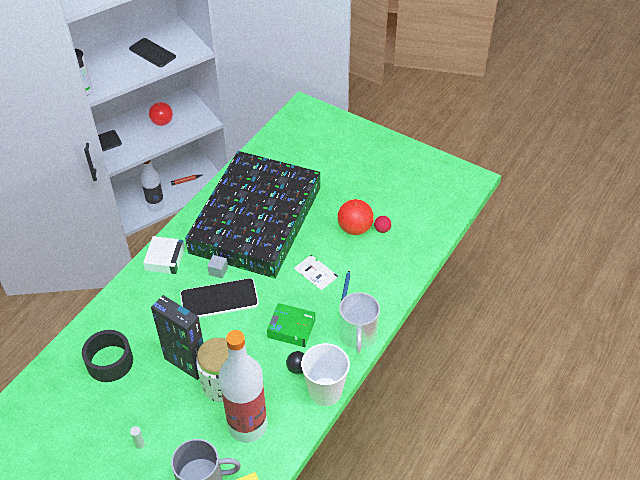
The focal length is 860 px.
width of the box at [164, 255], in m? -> Around 0.08 m, I'd say.
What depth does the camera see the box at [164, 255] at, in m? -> 1.89 m from the camera.
